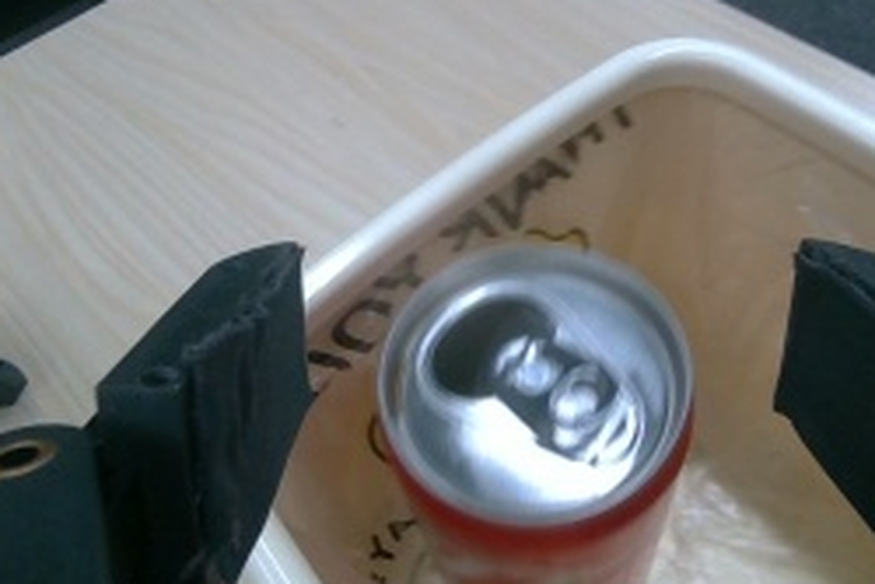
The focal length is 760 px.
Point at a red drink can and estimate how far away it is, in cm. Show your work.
Position in the image: (533, 375)
Opposite edges: (393, 449), (684, 449)
Size in pixels = 684 − 393 = 291 px
Real size ≈ 4.8 cm
Distance from the camera = focal length × real size ÷ size in pixels = 760 × 4.8 ÷ 291 = 12.5 cm
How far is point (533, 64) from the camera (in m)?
0.398
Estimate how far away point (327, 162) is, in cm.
36.6
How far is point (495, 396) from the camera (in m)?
0.132
